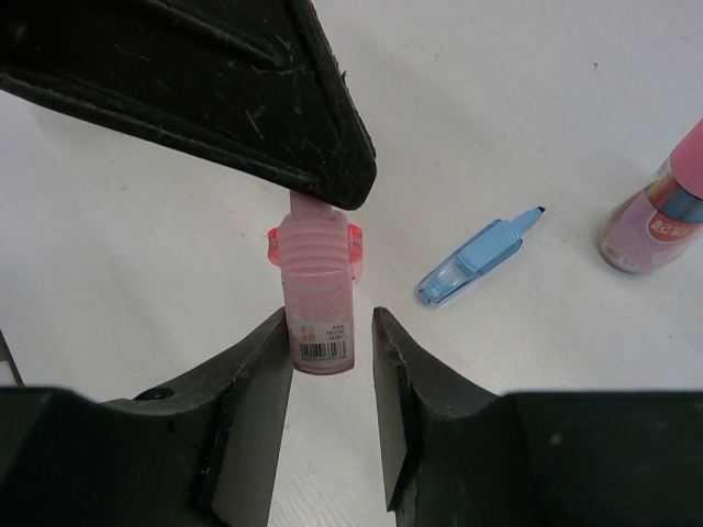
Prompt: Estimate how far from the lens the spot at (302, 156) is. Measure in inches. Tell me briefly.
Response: 3.9 inches.

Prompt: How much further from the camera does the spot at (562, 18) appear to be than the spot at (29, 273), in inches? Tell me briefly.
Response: by 2.4 inches

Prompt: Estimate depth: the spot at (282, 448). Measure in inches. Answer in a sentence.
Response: The camera is 10.8 inches from the spot at (282, 448).

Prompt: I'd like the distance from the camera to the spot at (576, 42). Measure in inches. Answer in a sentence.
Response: The spot at (576, 42) sits about 15.5 inches away.

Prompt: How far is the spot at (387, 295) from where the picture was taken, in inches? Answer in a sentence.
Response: The depth is 12.2 inches.

